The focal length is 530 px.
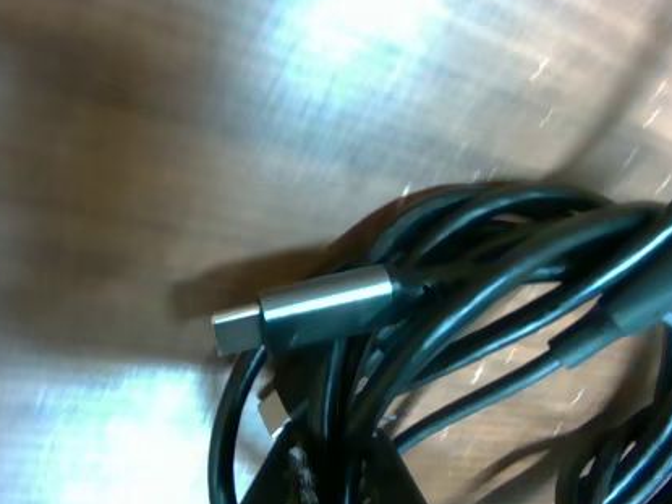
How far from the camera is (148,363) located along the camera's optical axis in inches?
3.97

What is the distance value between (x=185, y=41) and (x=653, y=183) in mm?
105

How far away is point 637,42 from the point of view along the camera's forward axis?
107 mm

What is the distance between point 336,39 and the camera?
0.091m

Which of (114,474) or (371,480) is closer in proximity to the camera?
(371,480)

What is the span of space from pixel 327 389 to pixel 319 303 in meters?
0.015

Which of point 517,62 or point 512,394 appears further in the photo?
point 512,394

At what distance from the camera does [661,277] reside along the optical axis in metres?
0.085

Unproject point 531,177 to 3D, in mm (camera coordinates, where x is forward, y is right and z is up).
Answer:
(110, 41, 16)

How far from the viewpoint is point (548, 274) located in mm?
91

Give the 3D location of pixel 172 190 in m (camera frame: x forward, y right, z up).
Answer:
(0.092, -0.028, 0.011)

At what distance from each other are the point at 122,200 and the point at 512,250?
0.067 meters

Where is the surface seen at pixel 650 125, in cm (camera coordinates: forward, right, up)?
(11.4, 6.9, 2.8)

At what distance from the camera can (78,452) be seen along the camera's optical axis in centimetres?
10.3

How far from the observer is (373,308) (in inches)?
3.51

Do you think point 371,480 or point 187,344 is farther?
point 187,344

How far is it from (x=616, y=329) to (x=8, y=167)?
10.3cm

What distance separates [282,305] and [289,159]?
0.089 feet

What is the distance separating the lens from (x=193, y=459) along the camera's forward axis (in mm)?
110

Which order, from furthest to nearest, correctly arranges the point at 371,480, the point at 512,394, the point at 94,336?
the point at 512,394, the point at 94,336, the point at 371,480

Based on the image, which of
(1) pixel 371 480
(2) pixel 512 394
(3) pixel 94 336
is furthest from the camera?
(2) pixel 512 394

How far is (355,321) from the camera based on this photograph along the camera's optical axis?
8.9 centimetres

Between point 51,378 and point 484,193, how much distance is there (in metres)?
0.089
